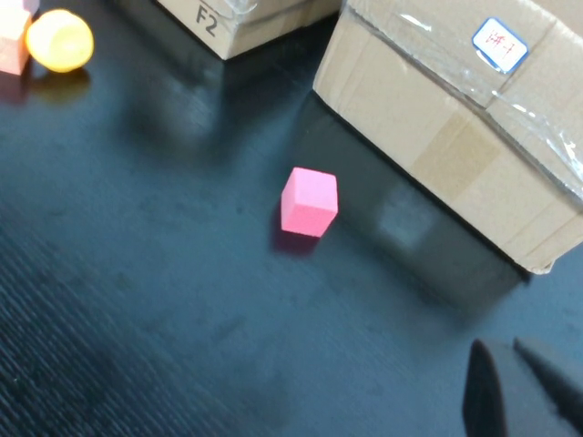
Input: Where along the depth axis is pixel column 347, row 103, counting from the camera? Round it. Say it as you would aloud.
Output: fifty-three centimetres
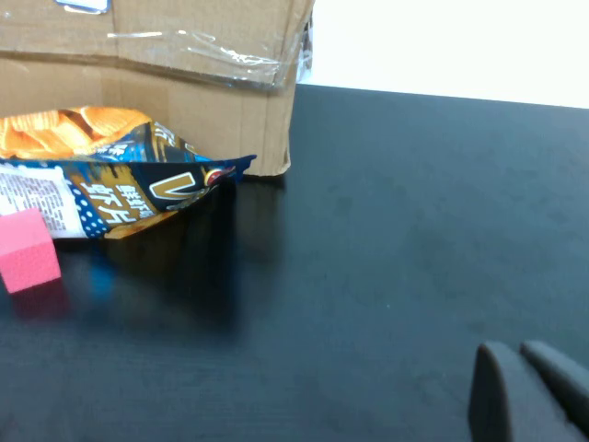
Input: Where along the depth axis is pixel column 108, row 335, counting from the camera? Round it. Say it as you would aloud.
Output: thirty-six centimetres
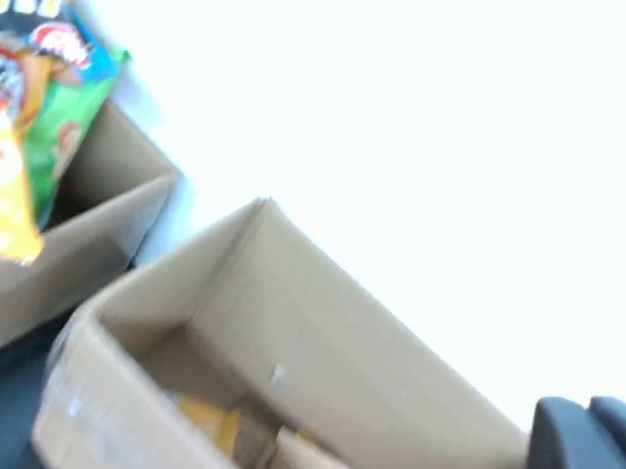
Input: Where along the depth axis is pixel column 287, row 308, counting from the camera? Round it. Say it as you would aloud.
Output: fifty-six centimetres
